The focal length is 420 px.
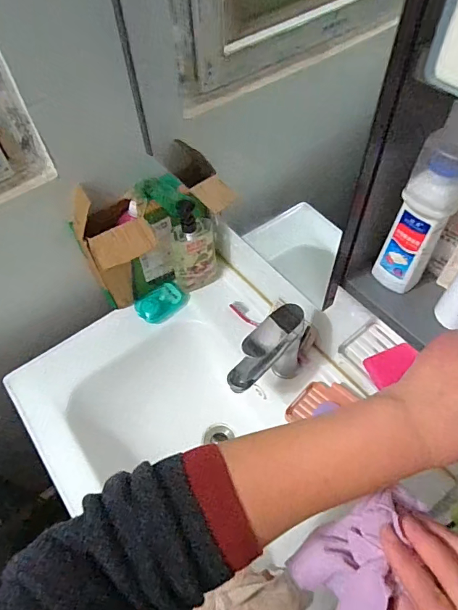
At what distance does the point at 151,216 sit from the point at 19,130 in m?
0.22

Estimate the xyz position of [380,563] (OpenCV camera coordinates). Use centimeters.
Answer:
(11.0, 18.9, 30.5)

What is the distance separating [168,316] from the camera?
80.5cm

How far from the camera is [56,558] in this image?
0.761 ft

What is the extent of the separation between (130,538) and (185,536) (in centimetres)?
3.2

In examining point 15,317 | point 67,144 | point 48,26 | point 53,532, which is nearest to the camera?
point 53,532

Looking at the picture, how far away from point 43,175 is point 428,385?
611mm

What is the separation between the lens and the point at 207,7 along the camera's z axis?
24.51 inches

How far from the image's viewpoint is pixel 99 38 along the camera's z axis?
1.923 ft

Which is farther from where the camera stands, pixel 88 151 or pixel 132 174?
pixel 132 174

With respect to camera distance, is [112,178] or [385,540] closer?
[385,540]

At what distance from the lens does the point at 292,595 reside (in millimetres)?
515

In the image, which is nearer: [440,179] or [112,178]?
[440,179]

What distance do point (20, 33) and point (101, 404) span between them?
55.8cm

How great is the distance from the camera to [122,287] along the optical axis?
771 mm

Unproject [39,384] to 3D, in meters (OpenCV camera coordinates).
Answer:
(-0.330, 0.138, 0.726)

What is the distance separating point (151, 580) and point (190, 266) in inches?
23.38

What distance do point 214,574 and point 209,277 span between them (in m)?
0.62

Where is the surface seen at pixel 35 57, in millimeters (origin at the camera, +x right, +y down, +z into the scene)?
(-244, -313, 528)

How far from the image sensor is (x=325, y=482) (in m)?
0.27

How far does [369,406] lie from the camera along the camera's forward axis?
285mm

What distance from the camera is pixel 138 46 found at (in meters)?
0.59

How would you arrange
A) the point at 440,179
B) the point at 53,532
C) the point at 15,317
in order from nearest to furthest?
the point at 53,532
the point at 440,179
the point at 15,317
